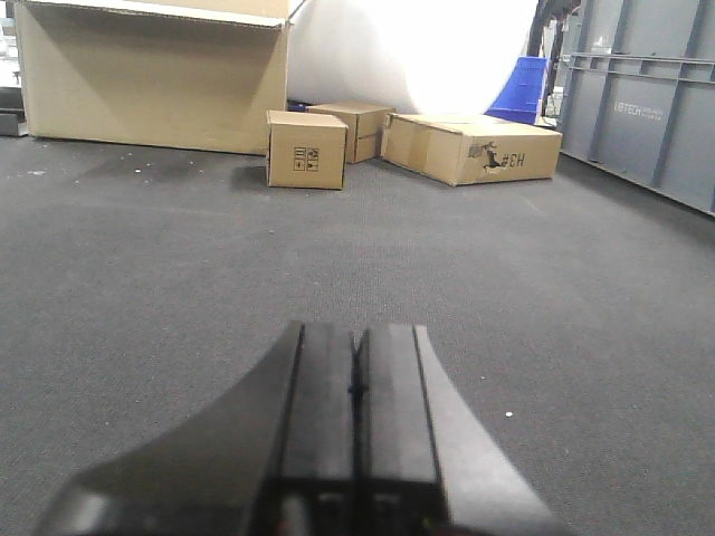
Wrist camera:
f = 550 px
What is the distance between the camera and pixel <139, 493>? About 0.062 m.
Which is the more faraway one, pixel <186, 270> or pixel <590, 145>? Pixel <590, 145>.
Say how far pixel <590, 145> is from pixel <186, 270>. About 0.920 m.
Which of the two, pixel <131, 372> or pixel <184, 112>, is further from the camera? Pixel <184, 112>.
Check whether pixel <331, 494> lies at a greater depth than pixel <566, 500>. Return a boolean. False
What is the Euclidean distance between pixel <331, 494> and pixel <139, 493>? About 0.026 m.
How far does pixel <131, 372> sit from pixel <184, 112>? About 0.708 m.
